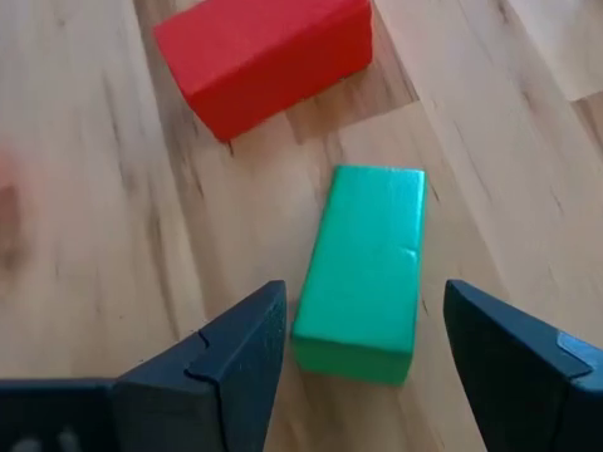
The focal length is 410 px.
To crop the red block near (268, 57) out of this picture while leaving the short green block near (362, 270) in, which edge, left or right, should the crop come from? left
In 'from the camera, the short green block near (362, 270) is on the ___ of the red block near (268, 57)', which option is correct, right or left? right
